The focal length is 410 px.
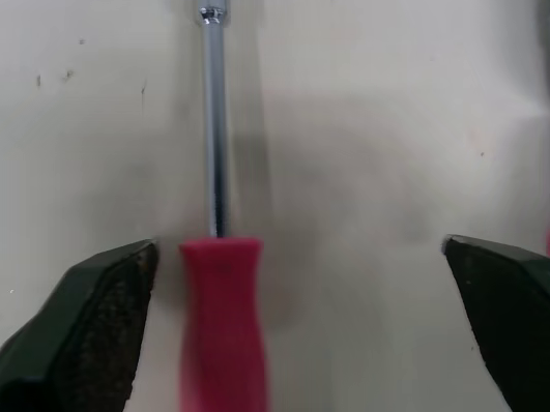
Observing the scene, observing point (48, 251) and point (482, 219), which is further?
point (482, 219)

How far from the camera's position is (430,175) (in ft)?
0.385

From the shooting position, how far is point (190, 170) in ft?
0.345

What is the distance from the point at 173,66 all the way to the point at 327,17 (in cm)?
4.6

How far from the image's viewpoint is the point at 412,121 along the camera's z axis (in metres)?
0.117

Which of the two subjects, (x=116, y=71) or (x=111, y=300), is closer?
(x=111, y=300)

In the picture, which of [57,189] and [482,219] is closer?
[57,189]

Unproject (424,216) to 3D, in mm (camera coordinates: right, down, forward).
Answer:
(43, 3, 117)

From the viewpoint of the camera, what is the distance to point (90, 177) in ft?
0.329

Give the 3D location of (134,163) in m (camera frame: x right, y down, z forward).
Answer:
(-0.036, -0.011, 0.102)

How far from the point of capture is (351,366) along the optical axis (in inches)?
4.34

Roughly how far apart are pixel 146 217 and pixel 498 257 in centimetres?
7.9

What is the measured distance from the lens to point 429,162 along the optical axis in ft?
0.386

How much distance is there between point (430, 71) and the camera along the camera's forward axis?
0.120 meters

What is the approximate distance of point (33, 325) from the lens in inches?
2.33

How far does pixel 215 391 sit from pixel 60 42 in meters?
0.094

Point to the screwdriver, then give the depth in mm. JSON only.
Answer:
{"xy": [224, 355], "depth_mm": 90}

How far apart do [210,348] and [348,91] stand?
7.7 centimetres
